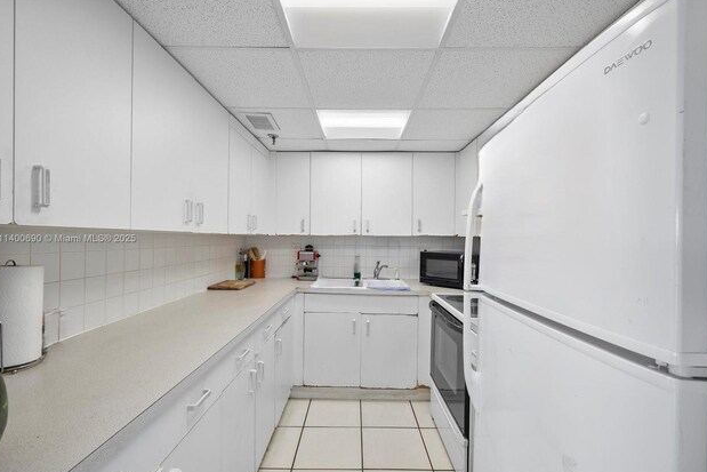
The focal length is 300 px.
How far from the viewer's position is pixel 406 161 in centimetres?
297

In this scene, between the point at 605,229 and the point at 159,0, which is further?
the point at 159,0

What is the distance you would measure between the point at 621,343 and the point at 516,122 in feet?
1.97

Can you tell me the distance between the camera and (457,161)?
9.64ft

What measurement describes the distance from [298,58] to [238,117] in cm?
90

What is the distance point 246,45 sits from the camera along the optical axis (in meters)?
1.40

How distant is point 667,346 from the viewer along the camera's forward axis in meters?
0.42

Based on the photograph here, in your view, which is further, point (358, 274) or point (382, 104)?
point (358, 274)

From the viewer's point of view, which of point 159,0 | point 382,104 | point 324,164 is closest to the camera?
point 159,0

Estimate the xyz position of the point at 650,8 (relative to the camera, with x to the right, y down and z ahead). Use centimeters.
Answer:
(45, -34, 46)

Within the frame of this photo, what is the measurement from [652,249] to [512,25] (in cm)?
122

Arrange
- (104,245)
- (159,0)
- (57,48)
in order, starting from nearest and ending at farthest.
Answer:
(57,48) < (159,0) < (104,245)

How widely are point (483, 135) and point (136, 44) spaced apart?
2246mm

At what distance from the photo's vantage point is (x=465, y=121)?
7.34 ft

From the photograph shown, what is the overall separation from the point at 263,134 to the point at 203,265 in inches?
46.3

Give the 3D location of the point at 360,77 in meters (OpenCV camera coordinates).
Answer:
(0.04, -0.87, 1.66)

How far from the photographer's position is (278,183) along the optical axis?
299 centimetres

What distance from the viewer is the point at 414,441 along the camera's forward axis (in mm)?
2005

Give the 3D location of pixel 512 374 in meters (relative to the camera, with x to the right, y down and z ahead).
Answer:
(0.43, 0.38, 0.81)

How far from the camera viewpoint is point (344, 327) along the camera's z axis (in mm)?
2585

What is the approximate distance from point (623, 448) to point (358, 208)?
102 inches

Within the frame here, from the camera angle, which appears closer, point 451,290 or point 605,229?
point 605,229

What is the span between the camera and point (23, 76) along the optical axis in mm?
796
